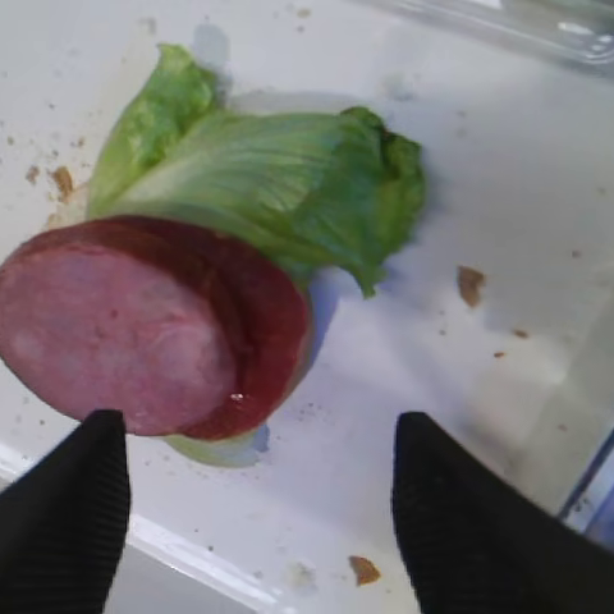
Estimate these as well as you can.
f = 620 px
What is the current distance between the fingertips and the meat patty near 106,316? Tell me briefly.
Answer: The gap from the gripper tips to the meat patty near 106,316 is around 52 millimetres.
